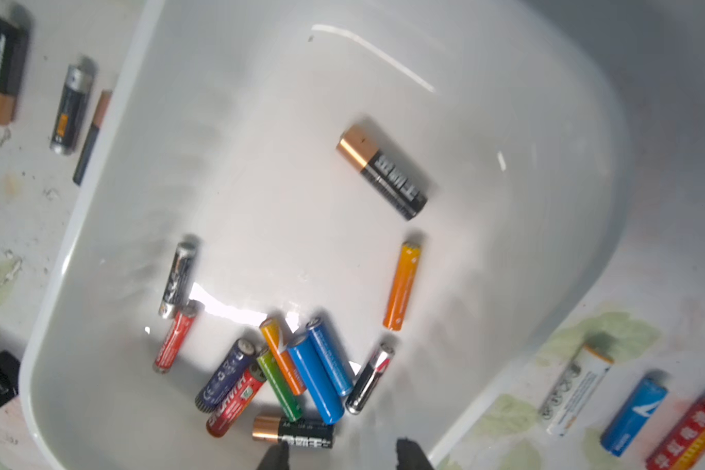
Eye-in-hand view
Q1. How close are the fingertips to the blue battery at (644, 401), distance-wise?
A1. My estimate: 18.5 cm.

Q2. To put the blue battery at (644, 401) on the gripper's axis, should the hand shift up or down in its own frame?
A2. To aim directly at the blue battery at (644, 401), the end effector must shift, in its own frame, down.

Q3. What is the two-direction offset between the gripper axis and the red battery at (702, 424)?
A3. In the end effector's frame, pointing the fingers straight at the red battery at (702, 424) calls for a shift of 19.0 cm to the right and 6.5 cm down.

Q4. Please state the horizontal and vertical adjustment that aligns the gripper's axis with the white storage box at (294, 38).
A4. 2.0 cm to the left and 10.1 cm up, then it's aligned.

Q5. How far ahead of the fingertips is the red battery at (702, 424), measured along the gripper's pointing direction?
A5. That'd be 6.3 cm.

